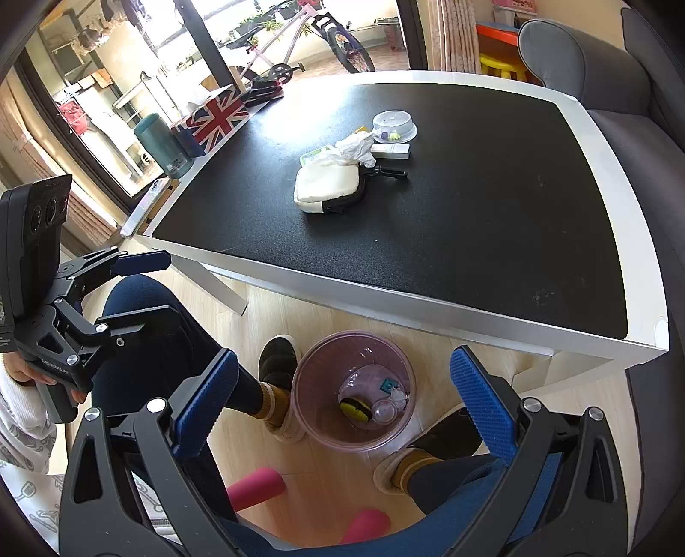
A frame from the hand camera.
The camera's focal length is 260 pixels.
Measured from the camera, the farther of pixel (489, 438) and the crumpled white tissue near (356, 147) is the crumpled white tissue near (356, 147).
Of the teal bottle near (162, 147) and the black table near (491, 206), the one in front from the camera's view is the black table.
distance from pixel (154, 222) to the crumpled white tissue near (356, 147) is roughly 390 mm
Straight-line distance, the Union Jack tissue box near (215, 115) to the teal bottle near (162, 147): 136 mm.
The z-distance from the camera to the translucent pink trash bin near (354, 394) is 577 mm.
